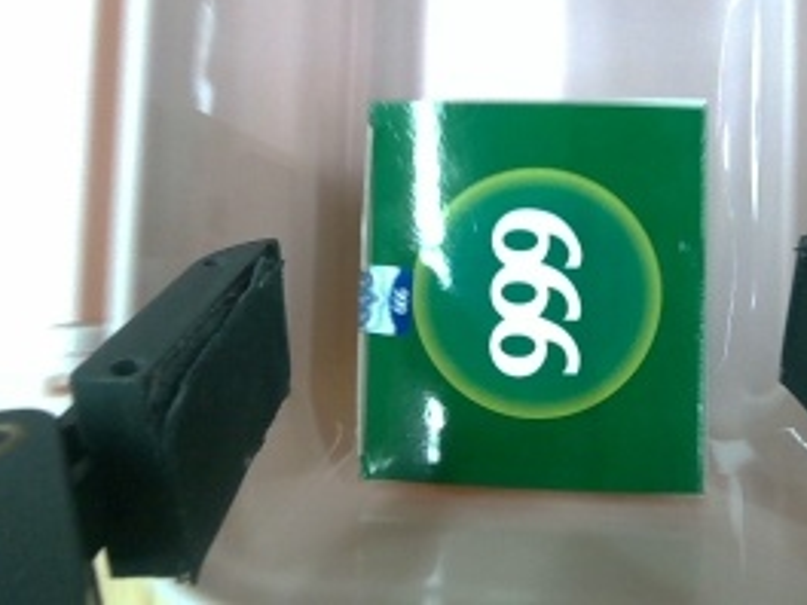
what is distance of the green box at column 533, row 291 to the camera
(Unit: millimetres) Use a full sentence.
The camera's distance to the green box at column 533, row 291 comes out to 152mm.
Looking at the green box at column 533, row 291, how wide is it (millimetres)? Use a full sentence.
The width across the green box at column 533, row 291 works out to 78mm.
